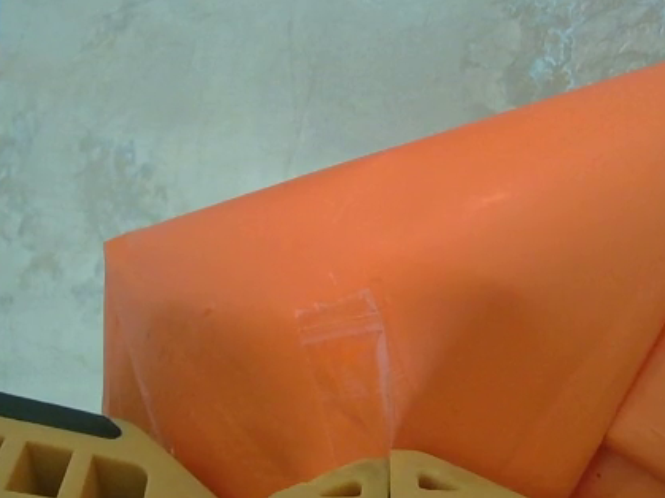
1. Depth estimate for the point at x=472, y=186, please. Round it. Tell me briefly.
About 0.08m.
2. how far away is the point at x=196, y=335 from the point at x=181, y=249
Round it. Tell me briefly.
About 0.02m, straight-line.
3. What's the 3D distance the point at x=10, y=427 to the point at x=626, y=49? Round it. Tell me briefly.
approx 0.22m
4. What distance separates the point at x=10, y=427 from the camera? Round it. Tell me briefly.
It's roughly 0.11m from the lens.
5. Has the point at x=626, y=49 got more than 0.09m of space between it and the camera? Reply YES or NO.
YES
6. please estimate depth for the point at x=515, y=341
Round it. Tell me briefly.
Close to 0.07m.
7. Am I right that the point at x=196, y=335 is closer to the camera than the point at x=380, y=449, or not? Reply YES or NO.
NO
